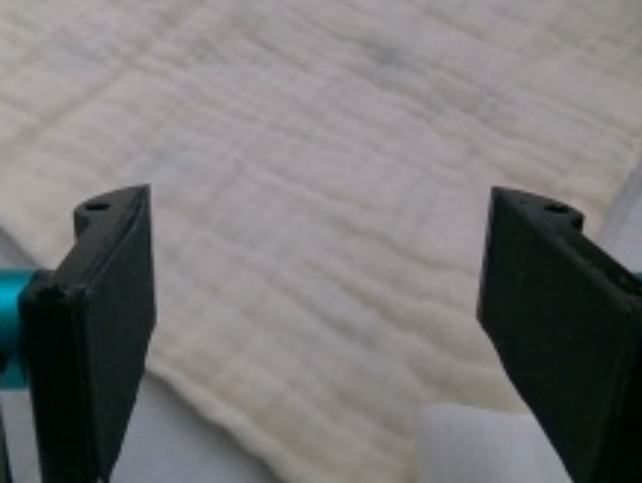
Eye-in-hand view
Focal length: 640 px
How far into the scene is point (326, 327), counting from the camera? 0.148 metres.
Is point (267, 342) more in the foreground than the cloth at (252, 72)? Yes.
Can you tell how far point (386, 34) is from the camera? 0.217 metres.
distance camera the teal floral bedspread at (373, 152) No teal floral bedspread visible.
